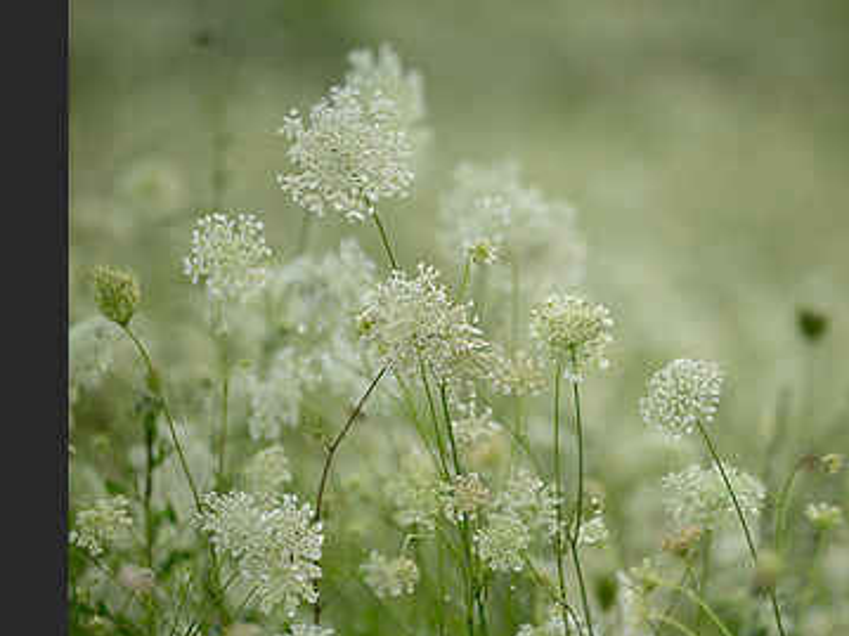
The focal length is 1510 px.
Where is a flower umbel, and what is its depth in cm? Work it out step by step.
Pixel: (573, 334)
Opposite edges: (542, 303), (606, 367)
Span in the image = sqrt((606 - 542)^2 + (367 - 303)^2) = 91 px
Actual span ≈ 5.3 cm
Distance = focal length * actual span / span in the image = 1510 * 5.3 / 91 = 87.9 cm
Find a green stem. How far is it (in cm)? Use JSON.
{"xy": [748, 540], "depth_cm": 86.9}
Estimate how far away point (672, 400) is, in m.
0.902
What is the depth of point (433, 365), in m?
0.868
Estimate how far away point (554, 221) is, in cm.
118.4
